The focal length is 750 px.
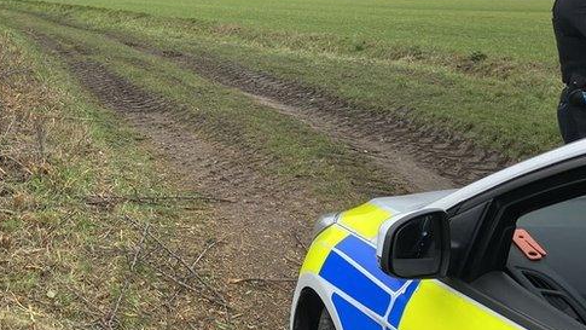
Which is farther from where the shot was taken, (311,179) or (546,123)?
(546,123)

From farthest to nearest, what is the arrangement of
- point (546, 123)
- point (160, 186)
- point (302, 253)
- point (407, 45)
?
point (407, 45) → point (546, 123) → point (160, 186) → point (302, 253)

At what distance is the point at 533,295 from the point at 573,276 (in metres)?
0.51

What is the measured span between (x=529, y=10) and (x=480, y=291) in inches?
2030

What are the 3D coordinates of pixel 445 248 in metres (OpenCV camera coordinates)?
(0.39, 0.22, 2.01)

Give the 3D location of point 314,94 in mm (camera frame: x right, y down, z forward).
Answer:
(347, -1161, 12388)

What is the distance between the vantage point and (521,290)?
196cm

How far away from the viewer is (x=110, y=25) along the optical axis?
30812 mm

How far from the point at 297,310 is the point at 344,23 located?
91.8ft

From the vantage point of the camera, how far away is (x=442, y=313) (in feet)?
6.54

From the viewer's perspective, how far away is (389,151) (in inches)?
340

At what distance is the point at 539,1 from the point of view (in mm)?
65599

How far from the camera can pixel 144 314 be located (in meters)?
4.29

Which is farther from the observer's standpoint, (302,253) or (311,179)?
(311,179)

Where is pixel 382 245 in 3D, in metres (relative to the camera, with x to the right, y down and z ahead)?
(0.24, 0.22, 2.09)

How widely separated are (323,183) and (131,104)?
5275 mm

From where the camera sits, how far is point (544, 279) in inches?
85.6

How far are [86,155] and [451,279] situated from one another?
6.22m

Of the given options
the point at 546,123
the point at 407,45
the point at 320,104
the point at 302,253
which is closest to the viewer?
the point at 302,253

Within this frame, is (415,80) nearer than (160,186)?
No

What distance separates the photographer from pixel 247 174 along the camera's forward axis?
7.50 meters

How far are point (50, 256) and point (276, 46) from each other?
17.5m

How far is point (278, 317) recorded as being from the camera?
4.46 metres
